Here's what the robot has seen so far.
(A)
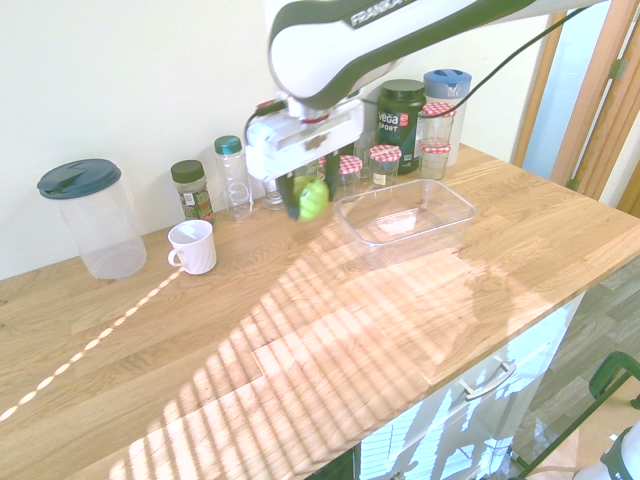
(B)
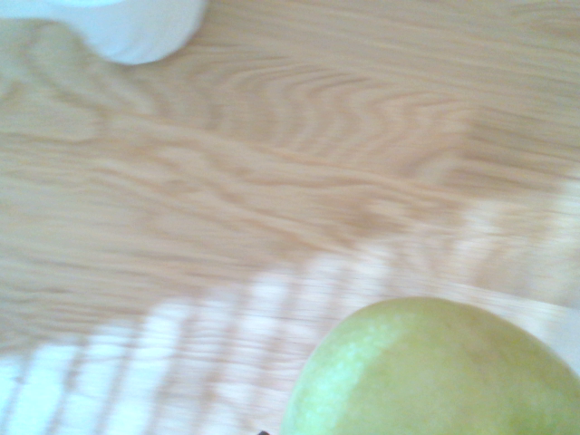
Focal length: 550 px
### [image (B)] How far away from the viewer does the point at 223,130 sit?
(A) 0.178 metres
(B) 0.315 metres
(B)

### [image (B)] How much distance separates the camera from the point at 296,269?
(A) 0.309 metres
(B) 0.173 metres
(A)

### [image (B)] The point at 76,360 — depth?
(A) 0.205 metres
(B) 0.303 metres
(B)

